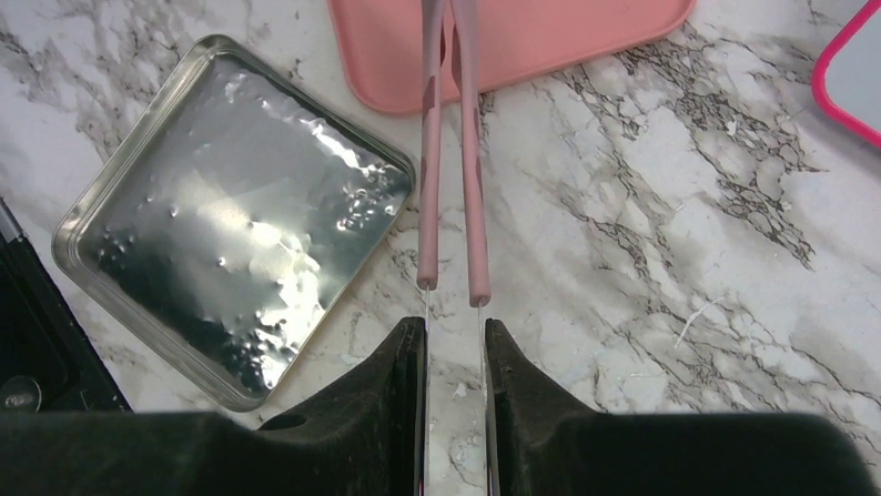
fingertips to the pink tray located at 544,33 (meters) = 0.228
